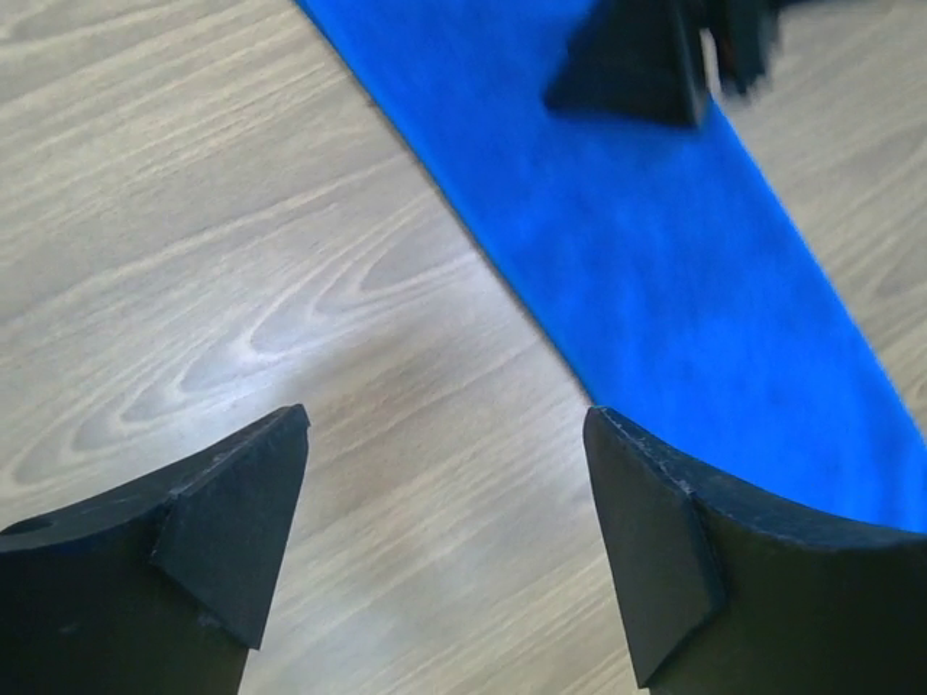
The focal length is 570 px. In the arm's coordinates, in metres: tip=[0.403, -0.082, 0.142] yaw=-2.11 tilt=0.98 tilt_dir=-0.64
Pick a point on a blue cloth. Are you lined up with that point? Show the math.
Blue cloth: at (645, 242)
Going straight down, the gripper lands at: (414, 411)
Offset right in the image ≈ 0.120 m
Offset up in the image ≈ 0.087 m
Image right, in the arm's axes = (cos(yaw), sin(yaw)) = (cos(-2.11), sin(-2.11)) = (-0.513, -0.858)
Image up, in the arm's axes = (-sin(yaw), cos(yaw)) = (0.858, -0.513)
Move = offset right * image right + offset up * image up = 0.120 * (-0.513, -0.858) + 0.087 * (0.858, -0.513) = (0.013, -0.148) m
New position = tip + move = (0.403, -0.082) + (0.013, -0.148) = (0.416, -0.230) m
Distance to move = sqrt(0.013^2 + (-0.148)^2) = 0.149 m
Lined up (within 0.02 m)? 0.149 >= 0.02, so no
